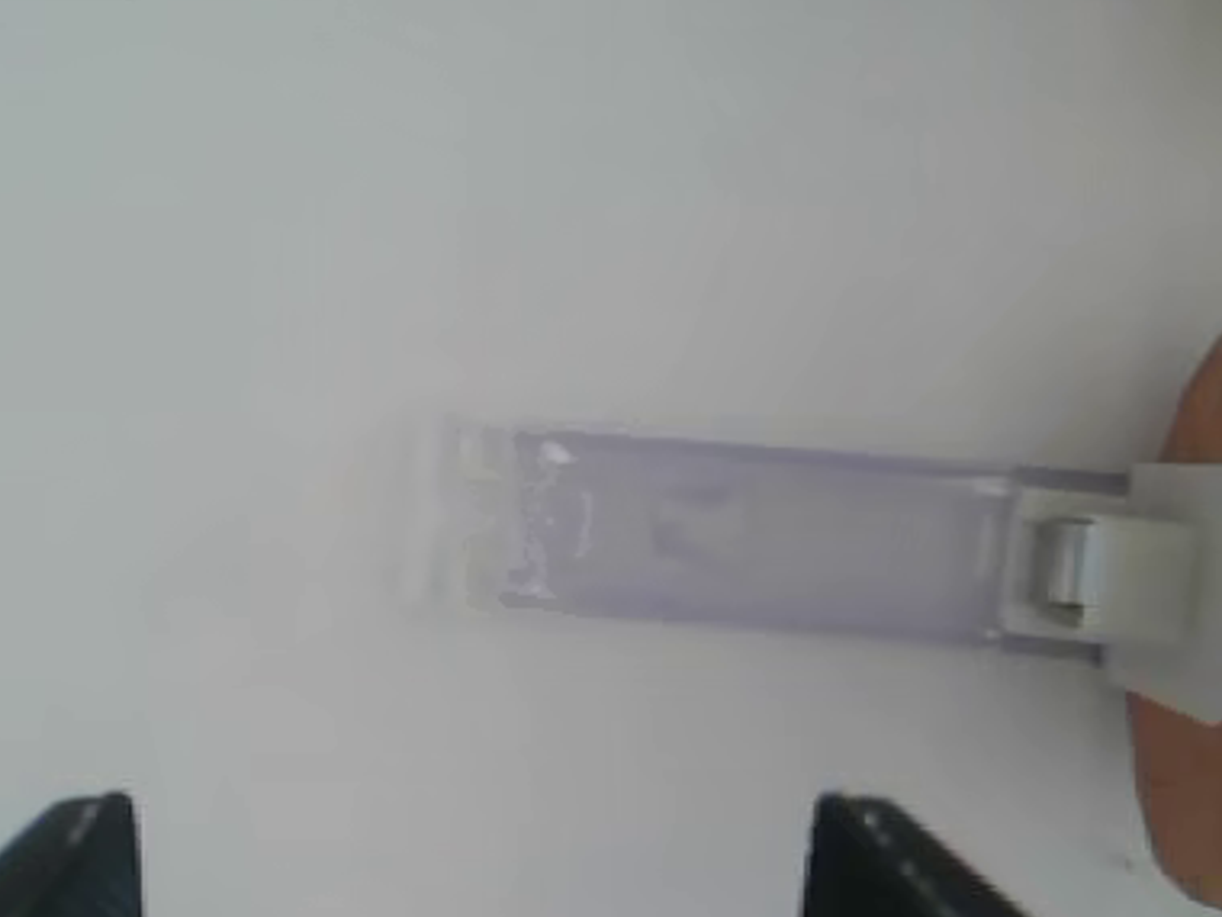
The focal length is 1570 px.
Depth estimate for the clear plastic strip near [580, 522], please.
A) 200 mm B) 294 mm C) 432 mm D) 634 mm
B

